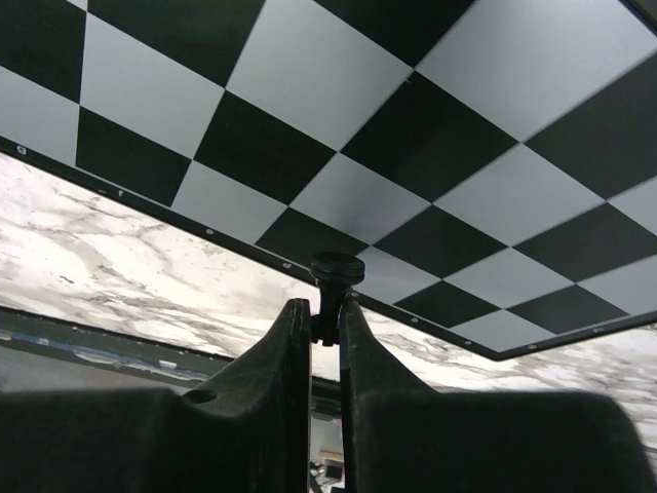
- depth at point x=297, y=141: 0.117 meters
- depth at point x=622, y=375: 0.248 meters
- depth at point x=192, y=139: 0.124 meters
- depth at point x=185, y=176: 0.139 meters
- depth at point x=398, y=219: 0.137 meters
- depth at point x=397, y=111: 0.102 meters
